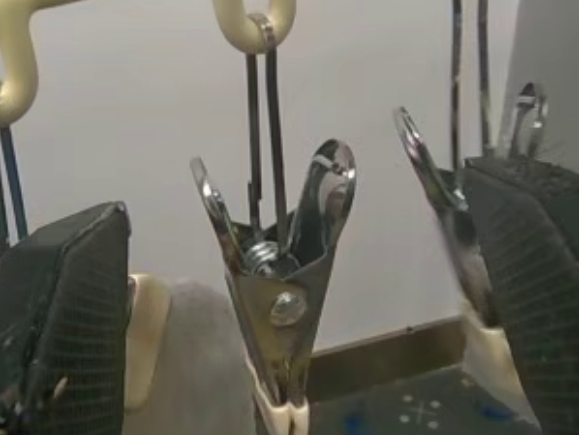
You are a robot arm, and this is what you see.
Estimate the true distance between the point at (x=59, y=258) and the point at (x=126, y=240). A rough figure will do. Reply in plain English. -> About 0.04 metres.
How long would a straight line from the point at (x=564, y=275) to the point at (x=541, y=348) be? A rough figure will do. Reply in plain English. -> I'd say 0.01 metres.
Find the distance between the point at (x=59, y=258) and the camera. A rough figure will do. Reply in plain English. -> Its depth is about 0.08 metres.
